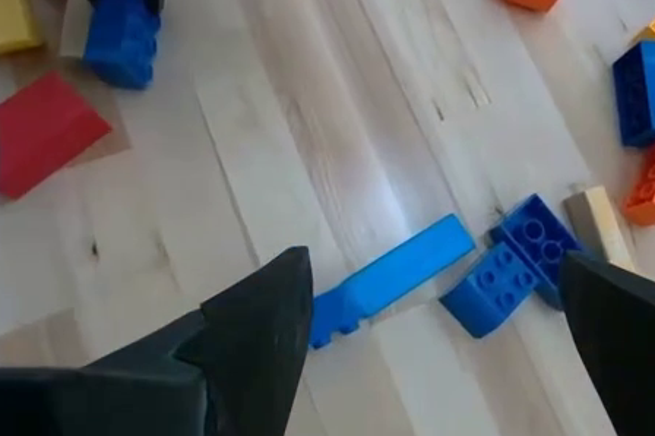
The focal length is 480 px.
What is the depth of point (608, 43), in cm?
35.1
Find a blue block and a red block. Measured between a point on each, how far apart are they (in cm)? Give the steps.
Blue block: pixel (648, 119), depth ~ 30.7 cm
Red block: pixel (50, 125), depth ~ 24.0 cm
Offset across the image ~ 34.0 cm
Depth offset = 30.7 - 24.0 = 6.7 cm
Total distance = sqrt(offset across the image**2 + depth offset**2) = sqrt(34.0**2 + 6.7**2) = 34.7 cm
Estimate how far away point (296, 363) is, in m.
0.092
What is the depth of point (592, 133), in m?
0.328
